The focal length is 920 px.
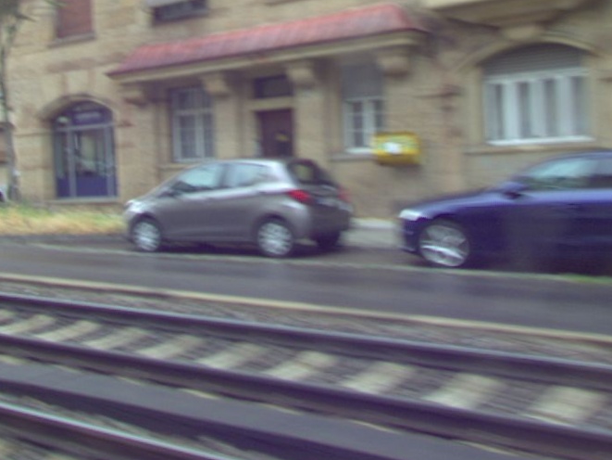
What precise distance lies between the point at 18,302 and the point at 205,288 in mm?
2260

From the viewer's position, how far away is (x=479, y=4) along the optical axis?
15825 mm

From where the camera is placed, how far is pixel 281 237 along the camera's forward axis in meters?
13.7

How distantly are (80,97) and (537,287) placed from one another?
46.8 feet

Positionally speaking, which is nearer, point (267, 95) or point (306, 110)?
point (306, 110)

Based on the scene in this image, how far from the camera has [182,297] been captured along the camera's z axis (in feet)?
34.1

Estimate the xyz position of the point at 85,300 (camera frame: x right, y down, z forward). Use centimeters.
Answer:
(-244, 77, 1006)

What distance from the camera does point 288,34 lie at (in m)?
18.3

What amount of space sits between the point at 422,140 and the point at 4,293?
8.85 metres

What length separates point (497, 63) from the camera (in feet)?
55.1

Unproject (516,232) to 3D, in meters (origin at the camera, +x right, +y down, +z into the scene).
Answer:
(2.47, 0.01, 11.59)

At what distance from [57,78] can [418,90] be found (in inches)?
389

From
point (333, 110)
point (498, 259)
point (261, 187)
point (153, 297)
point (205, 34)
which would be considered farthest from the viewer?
point (205, 34)

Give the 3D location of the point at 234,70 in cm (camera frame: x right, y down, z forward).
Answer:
(-147, -316, 1865)

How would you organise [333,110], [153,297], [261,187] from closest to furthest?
1. [153,297]
2. [261,187]
3. [333,110]

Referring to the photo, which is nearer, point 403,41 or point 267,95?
point 403,41

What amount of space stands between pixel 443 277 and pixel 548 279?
1233mm

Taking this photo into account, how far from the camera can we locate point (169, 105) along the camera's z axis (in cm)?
2087

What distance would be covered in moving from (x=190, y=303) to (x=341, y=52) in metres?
9.14

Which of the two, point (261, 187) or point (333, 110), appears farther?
point (333, 110)

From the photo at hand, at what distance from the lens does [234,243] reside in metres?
14.1

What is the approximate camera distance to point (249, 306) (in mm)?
8874

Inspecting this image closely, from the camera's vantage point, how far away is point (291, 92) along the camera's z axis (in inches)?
822
